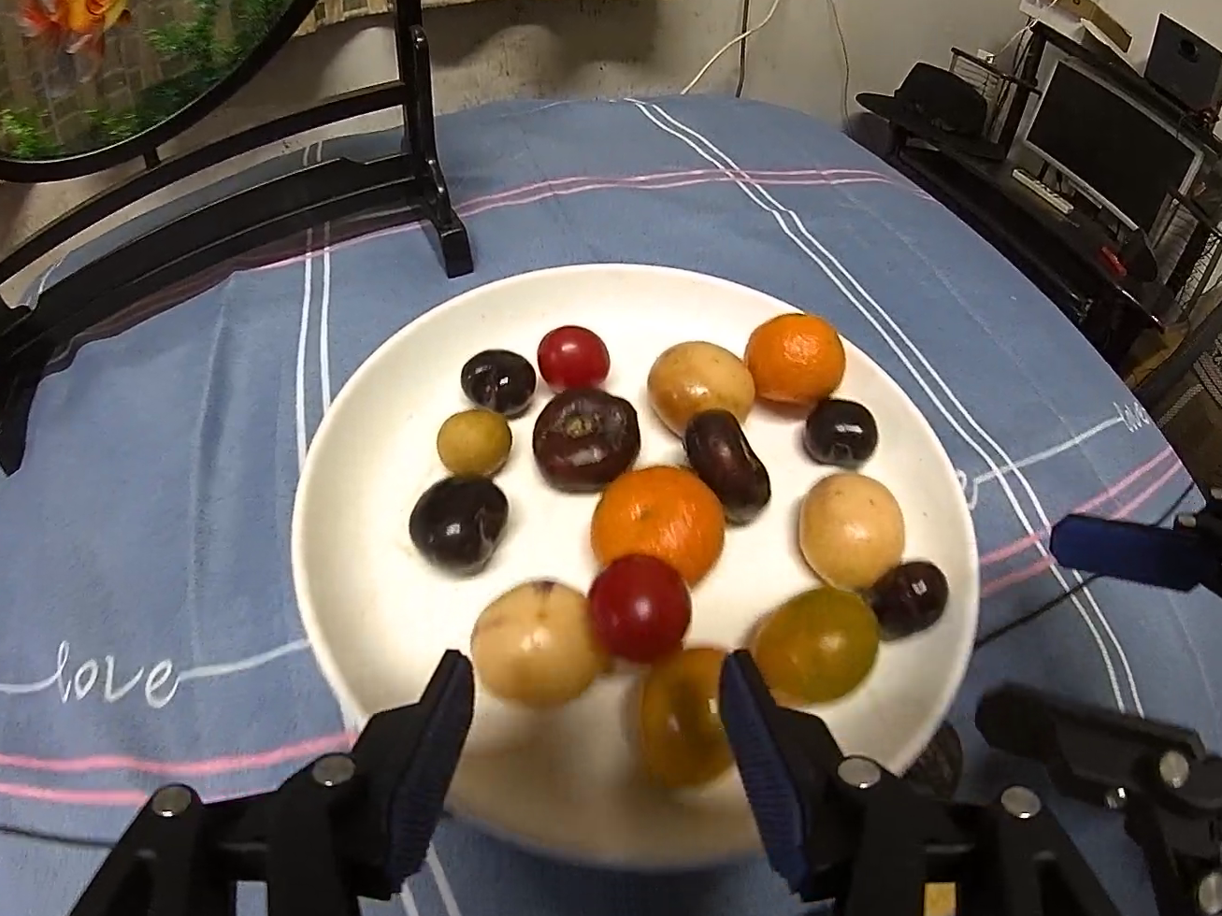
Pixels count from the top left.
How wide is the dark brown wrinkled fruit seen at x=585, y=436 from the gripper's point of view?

0.040 m

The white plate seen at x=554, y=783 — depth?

0.155 m

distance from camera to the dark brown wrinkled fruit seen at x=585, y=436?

0.214 m

